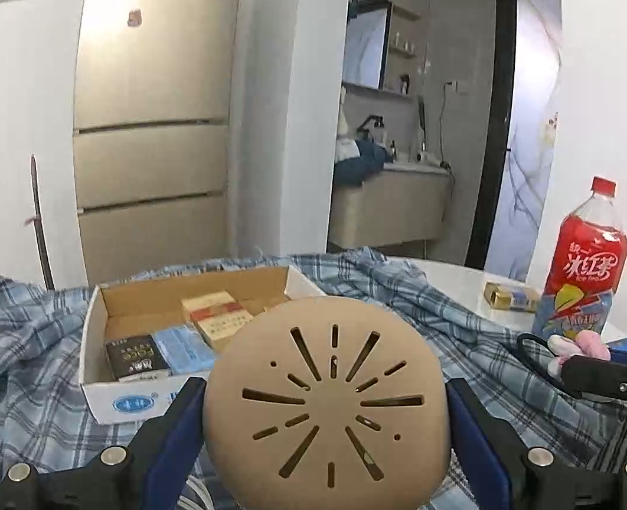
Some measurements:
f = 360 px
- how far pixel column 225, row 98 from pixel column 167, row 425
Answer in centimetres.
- 119.7 cm
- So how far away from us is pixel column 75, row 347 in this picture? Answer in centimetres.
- 30.8 cm
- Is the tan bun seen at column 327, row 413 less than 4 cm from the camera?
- No
